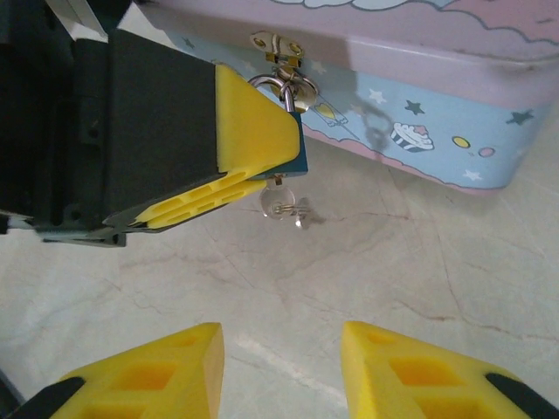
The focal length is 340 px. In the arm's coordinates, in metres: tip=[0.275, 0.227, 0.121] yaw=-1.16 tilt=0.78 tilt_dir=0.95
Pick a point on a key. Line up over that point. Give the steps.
Key: pixel (274, 201)
Where the gripper would land: (372, 305)
Gap right in the image ≈ -0.021 m
Gap up in the image ≈ 0.047 m
Image right, in the arm's axes = (cos(yaw), sin(yaw)) = (cos(-1.16), sin(-1.16)) = (0.399, -0.917)
Image up, in the arm's axes = (-sin(yaw), cos(yaw)) = (0.917, 0.399)
Move = gap right × image right + gap up × image up = -0.021 × (0.399, -0.917) + 0.047 × (0.917, 0.399) = (0.035, 0.038) m
New position = tip + move = (0.275, 0.227) + (0.035, 0.038) = (0.310, 0.265) m
Length of the move = √(0.035² + 0.038²) = 0.052 m
Lined up already (within 0.02 m)? 0.052 ≥ 0.02, so no
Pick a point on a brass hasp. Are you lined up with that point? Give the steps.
Brass hasp: pixel (278, 45)
Where the gripper would land: (372, 305)
Gap right in the image ≈ -0.004 m
Gap up in the image ≈ 0.097 m
Image right, in the arm's axes = (cos(yaw), sin(yaw)) = (cos(-1.16), sin(-1.16)) = (0.399, -0.917)
Image up, in the arm's axes = (-sin(yaw), cos(yaw)) = (0.917, 0.399)
Move = gap right × image right + gap up × image up = -0.004 × (0.399, -0.917) + 0.097 × (0.917, 0.399) = (0.087, 0.042) m
New position = tip + move = (0.275, 0.227) + (0.087, 0.042) = (0.362, 0.269) m
Length of the move = √(0.087² + 0.042²) = 0.097 m
Lined up (within 0.02 m)? 0.097 ≥ 0.02, so no
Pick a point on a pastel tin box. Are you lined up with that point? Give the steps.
Pastel tin box: pixel (419, 78)
Where the gripper would land: (372, 305)
Gap right in the image ≈ 0.040 m
Gap up in the image ≈ 0.074 m
Image right, in the arm's axes = (cos(yaw), sin(yaw)) = (cos(-1.16), sin(-1.16)) = (0.399, -0.917)
Image up, in the arm's axes = (-sin(yaw), cos(yaw)) = (0.917, 0.399)
Move = gap right × image right + gap up × image up = 0.040 × (0.399, -0.917) + 0.074 × (0.917, 0.399) = (0.084, -0.007) m
New position = tip + move = (0.275, 0.227) + (0.084, -0.007) = (0.359, 0.220) m
Length of the move = √(0.084² + (-0.007)²) = 0.084 m
Lined up (within 0.02 m)? 0.084 ≥ 0.02, so no
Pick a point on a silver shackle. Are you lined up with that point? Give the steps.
Silver shackle: pixel (289, 100)
Where the gripper would land: (372, 305)
Gap right in the image ≈ -0.008 m
Gap up in the image ≈ 0.084 m
Image right, in the arm's axes = (cos(yaw), sin(yaw)) = (cos(-1.16), sin(-1.16)) = (0.399, -0.917)
Image up, in the arm's axes = (-sin(yaw), cos(yaw)) = (0.917, 0.399)
Move = gap right × image right + gap up × image up = -0.008 × (0.399, -0.917) + 0.084 × (0.917, 0.399) = (0.074, 0.041) m
New position = tip + move = (0.275, 0.227) + (0.074, 0.041) = (0.349, 0.268) m
Length of the move = √(0.074² + 0.041²) = 0.085 m
Lined up (within 0.02 m)? 0.085 ≥ 0.02, so no
